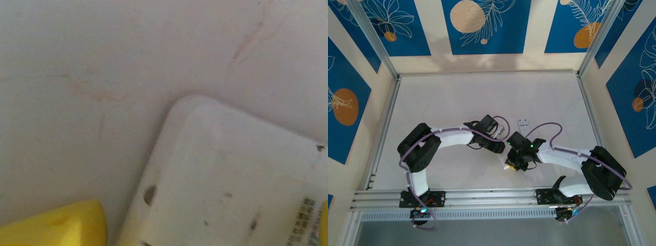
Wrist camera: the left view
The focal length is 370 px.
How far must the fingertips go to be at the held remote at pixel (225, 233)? 1.0 centimetres
